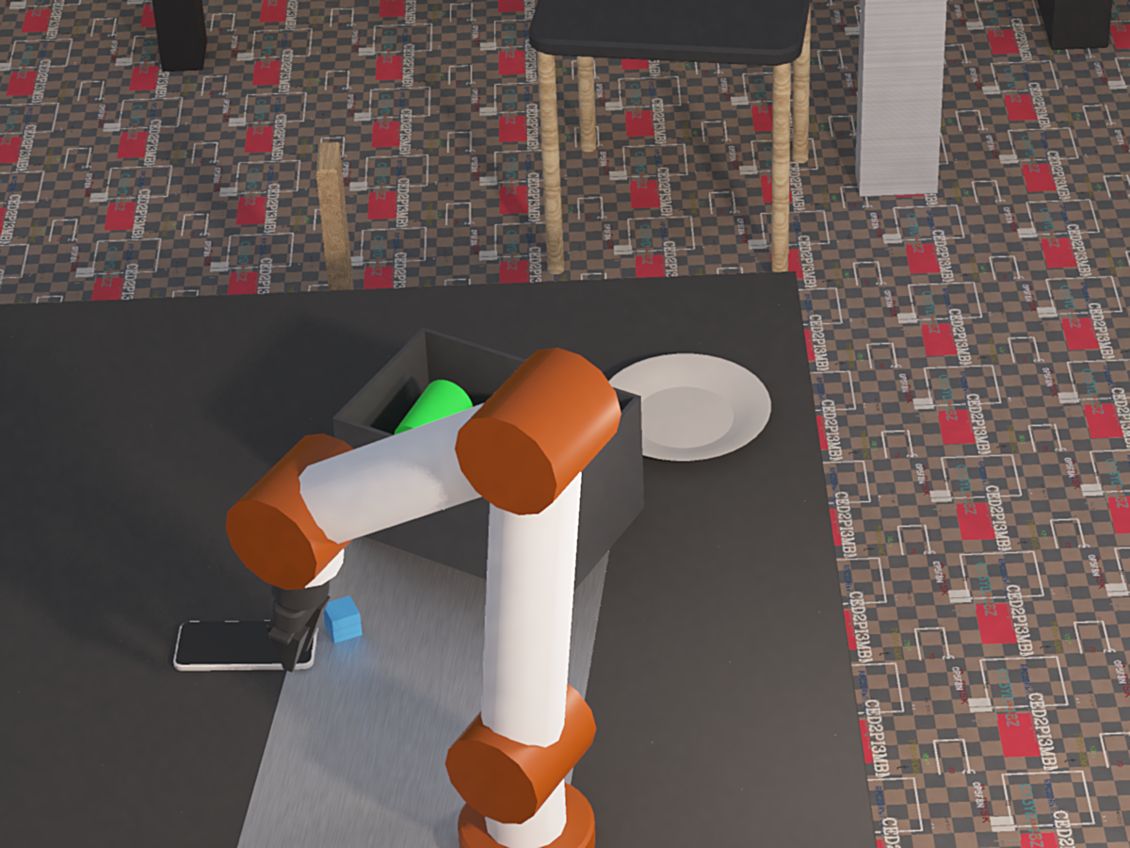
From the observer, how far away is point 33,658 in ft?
11.168

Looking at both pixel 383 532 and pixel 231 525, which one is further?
pixel 383 532

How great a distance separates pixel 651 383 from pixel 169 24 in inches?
81.67

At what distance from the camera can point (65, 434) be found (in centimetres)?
372.9

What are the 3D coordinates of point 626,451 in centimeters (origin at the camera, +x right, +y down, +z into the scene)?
(7.2, 3.3, 347.9)

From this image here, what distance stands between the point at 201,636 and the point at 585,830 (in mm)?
561

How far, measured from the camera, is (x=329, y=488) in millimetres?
2908

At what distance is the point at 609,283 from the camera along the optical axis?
155.24 inches

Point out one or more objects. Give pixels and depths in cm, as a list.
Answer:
- block (342, 619): 338.8 cm

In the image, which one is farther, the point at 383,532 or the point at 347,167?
the point at 347,167

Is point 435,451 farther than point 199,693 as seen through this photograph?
No

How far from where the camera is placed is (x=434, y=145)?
5.351 m

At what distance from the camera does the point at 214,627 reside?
11.220 ft

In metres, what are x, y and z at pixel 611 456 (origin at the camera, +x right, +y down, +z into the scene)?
(0.054, 0.038, 3.443)

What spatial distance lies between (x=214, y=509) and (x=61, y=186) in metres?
1.831

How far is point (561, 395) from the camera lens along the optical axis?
2.738 m

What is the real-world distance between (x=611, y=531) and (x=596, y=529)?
1.82 inches

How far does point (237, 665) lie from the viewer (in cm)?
336.9
